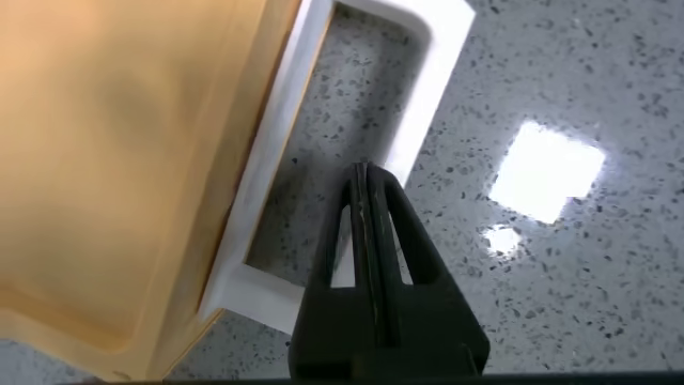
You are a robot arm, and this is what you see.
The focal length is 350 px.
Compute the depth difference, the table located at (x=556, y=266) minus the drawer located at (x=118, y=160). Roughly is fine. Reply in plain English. The table located at (x=556, y=266) is farther by 6 cm.
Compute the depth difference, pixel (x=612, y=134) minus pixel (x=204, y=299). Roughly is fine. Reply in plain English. Pixel (x=612, y=134) is farther by 3 cm.
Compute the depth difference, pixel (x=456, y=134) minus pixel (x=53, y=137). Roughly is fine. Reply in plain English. Pixel (x=456, y=134) is farther by 6 cm.
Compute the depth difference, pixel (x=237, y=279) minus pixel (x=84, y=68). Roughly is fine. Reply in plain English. Pixel (x=237, y=279) is farther by 4 cm.
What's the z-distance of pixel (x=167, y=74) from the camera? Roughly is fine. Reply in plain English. I'd say 10 cm.
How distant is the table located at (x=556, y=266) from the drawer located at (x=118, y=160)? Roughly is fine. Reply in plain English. About 19 cm apart.
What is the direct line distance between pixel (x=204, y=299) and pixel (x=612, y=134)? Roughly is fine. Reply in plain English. Somewhere around 19 cm.
